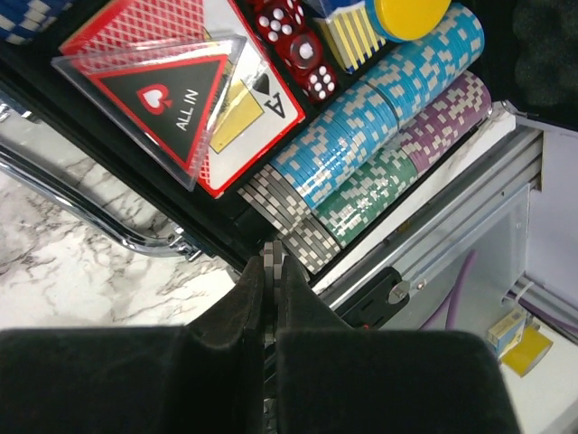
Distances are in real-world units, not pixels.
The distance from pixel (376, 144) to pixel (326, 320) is 137 mm.
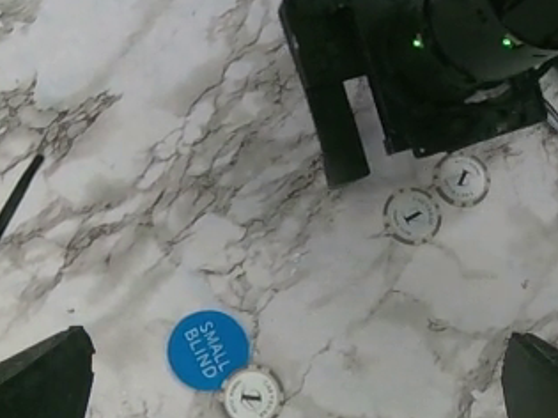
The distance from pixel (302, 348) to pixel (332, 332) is 22 mm.
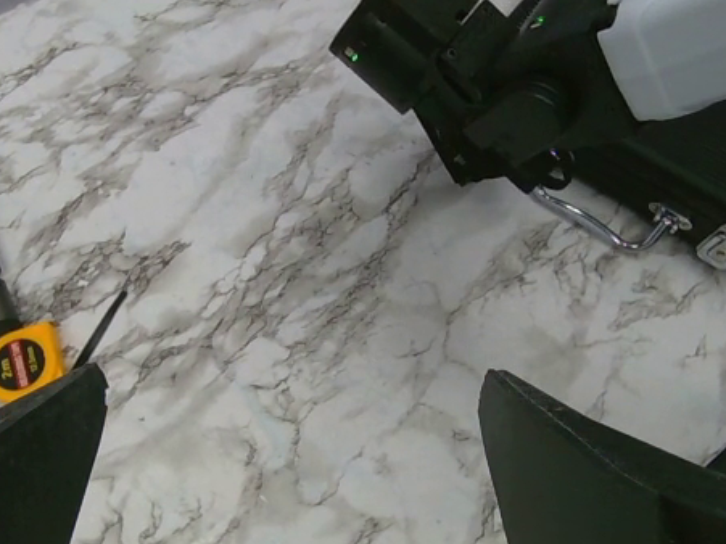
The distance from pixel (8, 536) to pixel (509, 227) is 478 mm.
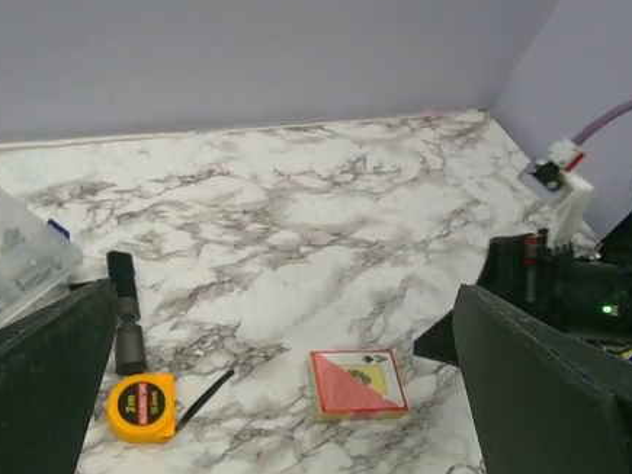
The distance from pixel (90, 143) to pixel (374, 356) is 422 mm.
